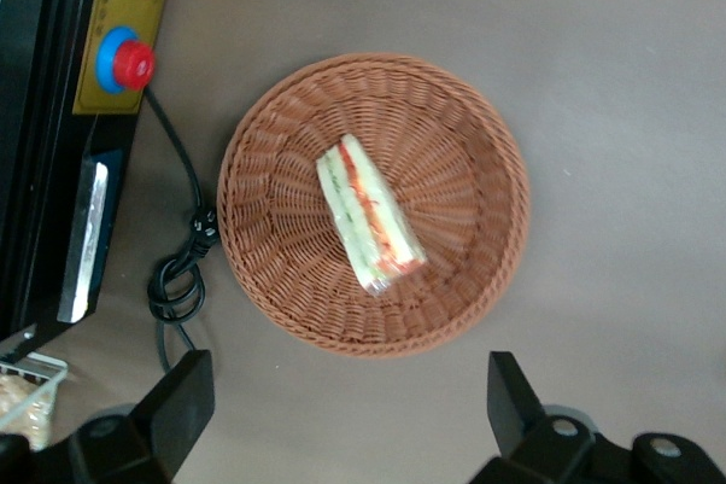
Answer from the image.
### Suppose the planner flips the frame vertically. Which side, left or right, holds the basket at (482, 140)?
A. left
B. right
B.

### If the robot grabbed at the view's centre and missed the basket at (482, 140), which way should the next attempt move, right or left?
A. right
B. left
A.

